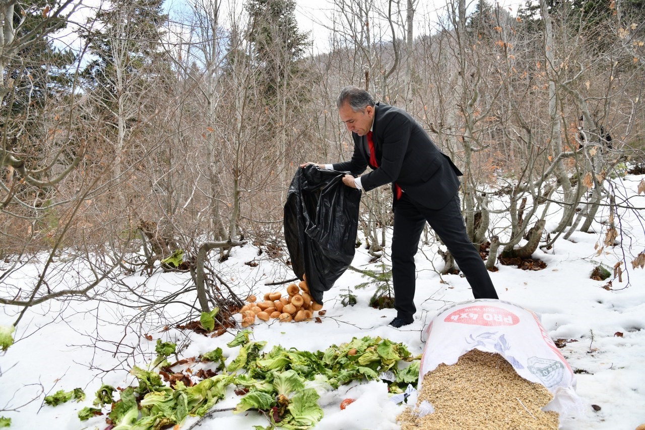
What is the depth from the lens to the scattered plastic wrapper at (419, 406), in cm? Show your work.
Opposite edges: (406, 386), (434, 412)
Actual span across the view ≈ 18.1 cm
Span in the image = √((434 - 406)² + (412 - 386)²) = 38 px
Focal length ≈ 400 px
Depth = focal length × actual span / span in the image = 400 × 18.1 / 38 = 190.5 cm
